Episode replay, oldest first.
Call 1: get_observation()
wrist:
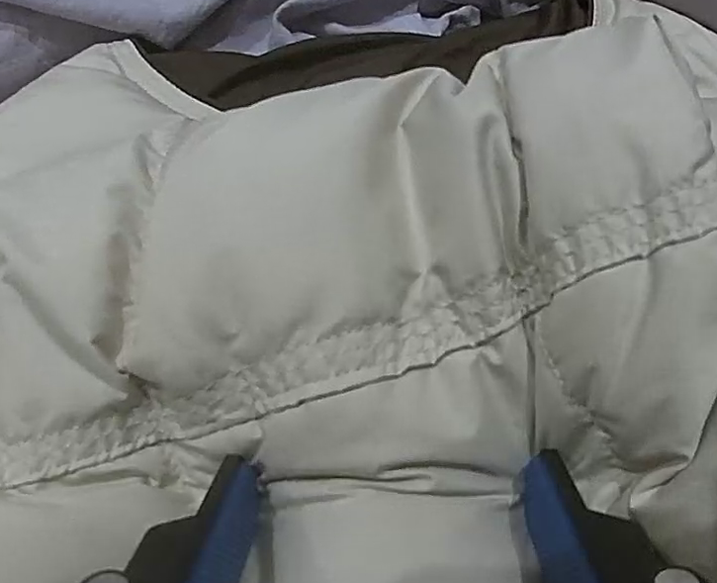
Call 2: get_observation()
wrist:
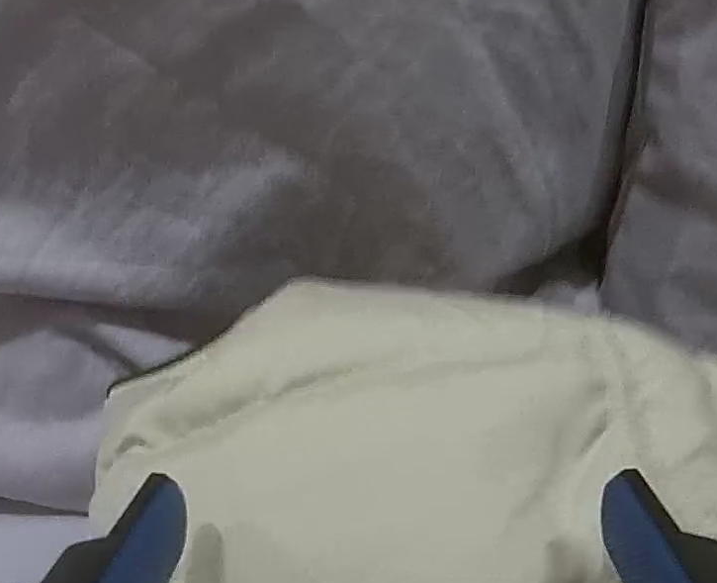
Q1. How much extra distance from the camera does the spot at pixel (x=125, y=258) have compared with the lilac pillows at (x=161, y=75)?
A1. 3.1 cm

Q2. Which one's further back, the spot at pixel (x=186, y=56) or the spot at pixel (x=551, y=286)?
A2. the spot at pixel (x=551, y=286)

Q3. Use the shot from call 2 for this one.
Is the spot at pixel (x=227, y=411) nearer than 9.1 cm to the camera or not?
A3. no

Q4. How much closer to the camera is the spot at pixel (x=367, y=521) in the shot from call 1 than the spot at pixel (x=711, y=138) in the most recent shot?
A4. 12.2 cm

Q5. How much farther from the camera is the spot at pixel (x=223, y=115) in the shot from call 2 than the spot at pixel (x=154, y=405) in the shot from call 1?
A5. 8.2 cm

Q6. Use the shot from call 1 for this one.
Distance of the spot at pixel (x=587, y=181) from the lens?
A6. 10.0 cm

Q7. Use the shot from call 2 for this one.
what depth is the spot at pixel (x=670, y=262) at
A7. 25.9 cm

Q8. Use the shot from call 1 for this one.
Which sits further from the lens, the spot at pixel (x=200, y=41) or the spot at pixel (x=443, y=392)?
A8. the spot at pixel (x=200, y=41)

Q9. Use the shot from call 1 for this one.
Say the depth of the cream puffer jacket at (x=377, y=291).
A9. 10.9 cm

